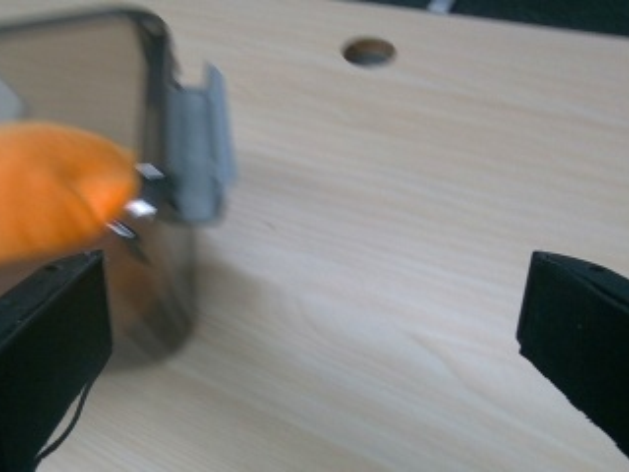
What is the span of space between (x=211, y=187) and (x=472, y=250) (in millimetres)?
179

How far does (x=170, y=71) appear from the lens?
0.608 feet

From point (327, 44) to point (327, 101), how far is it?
0.086m

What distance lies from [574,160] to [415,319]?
175mm

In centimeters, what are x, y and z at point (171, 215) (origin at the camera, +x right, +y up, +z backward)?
(-5.6, 0.8, -16.3)

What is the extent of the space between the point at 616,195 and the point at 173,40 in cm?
40.1

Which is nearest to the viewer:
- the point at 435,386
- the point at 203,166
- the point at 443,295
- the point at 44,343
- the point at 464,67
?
the point at 44,343

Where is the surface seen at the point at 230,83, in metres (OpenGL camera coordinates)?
(-0.075, 0.137, -0.378)

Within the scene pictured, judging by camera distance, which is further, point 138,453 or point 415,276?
point 415,276

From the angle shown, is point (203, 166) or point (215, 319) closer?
point (203, 166)

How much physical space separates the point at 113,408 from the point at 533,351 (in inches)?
8.37

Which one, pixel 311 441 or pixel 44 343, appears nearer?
pixel 44 343

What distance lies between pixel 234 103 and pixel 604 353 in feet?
1.110

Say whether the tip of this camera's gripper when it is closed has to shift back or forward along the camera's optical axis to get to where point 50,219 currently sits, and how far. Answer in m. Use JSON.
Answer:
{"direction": "forward", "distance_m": 0.045}

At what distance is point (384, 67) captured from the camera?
386 mm

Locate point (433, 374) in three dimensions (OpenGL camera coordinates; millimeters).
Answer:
(63, -74, -234)

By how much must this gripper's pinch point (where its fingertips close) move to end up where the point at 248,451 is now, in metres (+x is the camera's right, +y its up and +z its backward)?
(-0.032, -0.099, -0.098)

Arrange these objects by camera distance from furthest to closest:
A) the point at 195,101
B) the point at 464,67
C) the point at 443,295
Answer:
the point at 464,67, the point at 443,295, the point at 195,101

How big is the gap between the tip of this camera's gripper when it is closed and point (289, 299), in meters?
0.149

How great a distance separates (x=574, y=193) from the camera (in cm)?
30.2

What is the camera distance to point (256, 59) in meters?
0.398

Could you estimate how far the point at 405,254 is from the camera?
0.276 meters

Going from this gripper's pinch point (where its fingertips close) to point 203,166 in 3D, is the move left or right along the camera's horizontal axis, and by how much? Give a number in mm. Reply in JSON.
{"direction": "left", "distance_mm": 45}

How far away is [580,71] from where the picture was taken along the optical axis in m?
0.375

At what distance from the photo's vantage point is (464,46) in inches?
15.82

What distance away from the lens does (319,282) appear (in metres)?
0.265

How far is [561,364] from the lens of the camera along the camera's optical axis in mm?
82
